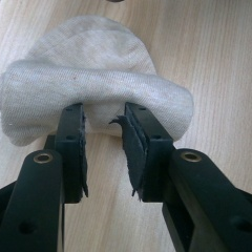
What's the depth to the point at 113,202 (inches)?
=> ~5.4 inches
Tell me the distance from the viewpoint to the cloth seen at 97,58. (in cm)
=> ~12.5 centimetres
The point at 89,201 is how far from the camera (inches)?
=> ~5.3 inches
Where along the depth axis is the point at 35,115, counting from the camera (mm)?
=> ~97 millimetres
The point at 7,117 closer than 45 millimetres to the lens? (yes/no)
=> no
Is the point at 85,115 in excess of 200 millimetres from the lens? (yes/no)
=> no
